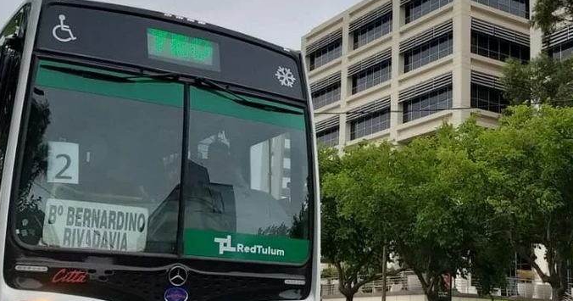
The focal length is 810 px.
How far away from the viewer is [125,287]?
22.1ft

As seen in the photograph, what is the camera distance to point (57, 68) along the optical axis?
7.17 metres

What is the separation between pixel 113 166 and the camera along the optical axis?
701cm

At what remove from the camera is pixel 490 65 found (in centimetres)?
5265

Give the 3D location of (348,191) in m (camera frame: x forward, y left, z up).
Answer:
(28.61, -2.21, -1.44)

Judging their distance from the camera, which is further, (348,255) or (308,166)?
(348,255)

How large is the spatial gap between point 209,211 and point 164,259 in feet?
2.00

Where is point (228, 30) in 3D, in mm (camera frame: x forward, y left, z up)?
(8077, 559, 1167)

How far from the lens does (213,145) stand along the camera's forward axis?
7.41 metres

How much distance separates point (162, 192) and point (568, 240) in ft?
60.8

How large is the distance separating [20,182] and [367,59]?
5615 centimetres

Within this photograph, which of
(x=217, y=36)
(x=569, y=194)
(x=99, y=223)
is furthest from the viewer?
(x=569, y=194)

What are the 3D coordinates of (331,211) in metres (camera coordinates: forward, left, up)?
(31.30, -1.76, -2.36)

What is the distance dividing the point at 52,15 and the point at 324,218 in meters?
24.5

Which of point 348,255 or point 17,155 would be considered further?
point 348,255

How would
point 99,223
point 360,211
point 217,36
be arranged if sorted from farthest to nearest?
point 360,211
point 217,36
point 99,223

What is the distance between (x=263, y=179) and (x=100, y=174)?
1479 mm

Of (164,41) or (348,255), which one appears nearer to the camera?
(164,41)

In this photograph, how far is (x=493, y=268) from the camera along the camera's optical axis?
29.1 meters

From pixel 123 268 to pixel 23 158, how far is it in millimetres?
1191

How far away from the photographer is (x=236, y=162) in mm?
7484

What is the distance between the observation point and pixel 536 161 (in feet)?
71.0

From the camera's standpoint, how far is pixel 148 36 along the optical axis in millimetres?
7640
